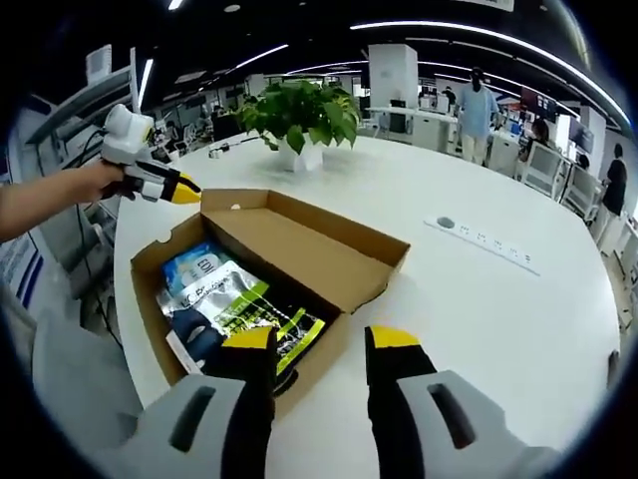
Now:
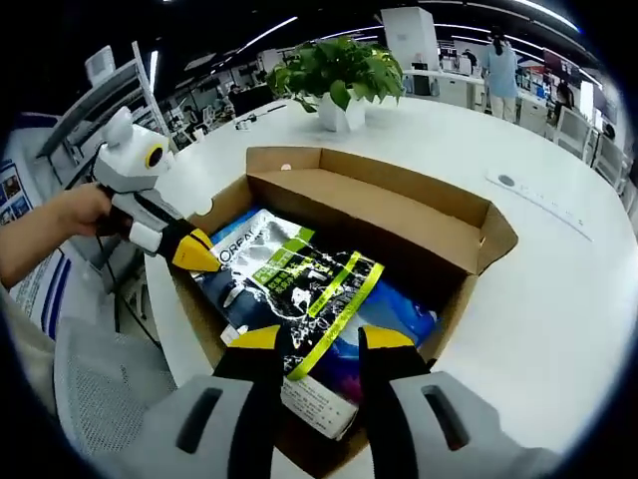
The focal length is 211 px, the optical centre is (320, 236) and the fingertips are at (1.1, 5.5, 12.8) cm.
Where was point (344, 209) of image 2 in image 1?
[261, 253]
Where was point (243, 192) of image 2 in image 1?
[196, 227]
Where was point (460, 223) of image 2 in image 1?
[375, 263]
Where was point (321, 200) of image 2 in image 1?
[247, 244]
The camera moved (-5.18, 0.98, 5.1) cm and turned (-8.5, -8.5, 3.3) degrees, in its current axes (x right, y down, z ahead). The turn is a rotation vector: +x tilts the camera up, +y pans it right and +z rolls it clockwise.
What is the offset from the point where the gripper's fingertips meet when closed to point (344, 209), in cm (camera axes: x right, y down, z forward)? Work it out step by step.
Same point in image 1: (261, 253)
Lens distortion: small
Corrected for the turn = (261, 253) rotated by (8.5, 8.5, -3.3) degrees = (294, 224)
Shift in x = 294 - 344 = -50 px
Pixels from centre = 294 - 320 = -26 px
Depth = (focal length * move right - pixels from centre * move ahead) / shift = (211 * (-5.18) - (-26) * 5.1) / (-50) = (-1092.98 - (-132.6)) / (-50) = -960.38 / (-50) = 19.2 cm
Right of the camera = (x - centre x) * depth / focal length = (344 - 320) * 19.2 / 211 = 2.2 cm
Down from the camera = (y - centre y) * depth / focal length = (209 - 236) * 19.2 / 211 = -2.5 cm
From the fingertips = (right, down, depth) - fingertips = (2.2, -2.5, 19.2) - (1.1, 5.5, 12.8) = (1.1, -8.0, 6.4) cm
Would closing now pinch that exact spot? no
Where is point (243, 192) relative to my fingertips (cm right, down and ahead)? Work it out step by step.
Same point in image 1: (196, 227)
Lens distortion: too large to triangulate
Depth by eye ~ 28.2 cm
Right of the camera ~ -10.9 cm
Down from the camera ~ -6.3 cm
From the fingertips = (right, down, depth) - fingertips = (-10.9, -6.3, 28.2) - (1.1, 5.5, 12.8) = (-12.0, -11.8, 15.4) cm
Would closing now pinch that exact spot? no
